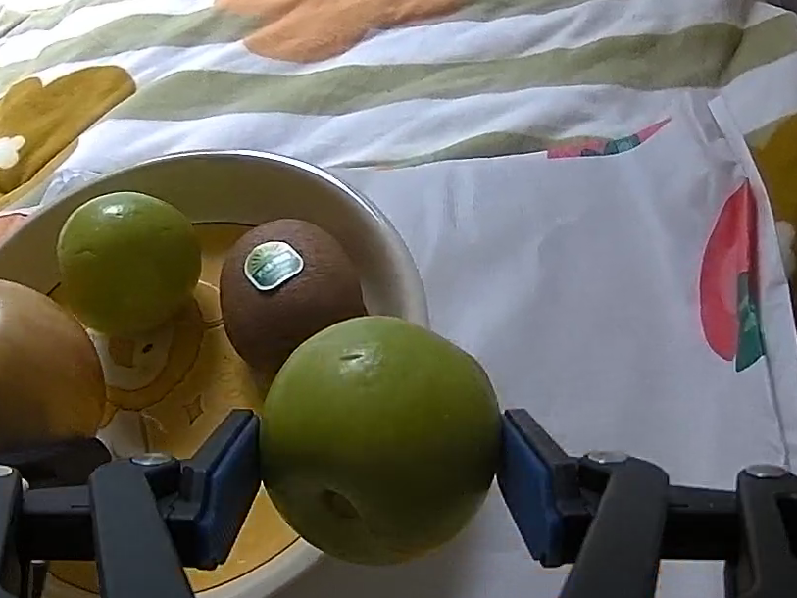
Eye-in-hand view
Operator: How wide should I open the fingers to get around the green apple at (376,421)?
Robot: roughly 44 mm
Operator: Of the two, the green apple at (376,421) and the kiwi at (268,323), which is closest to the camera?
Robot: the green apple
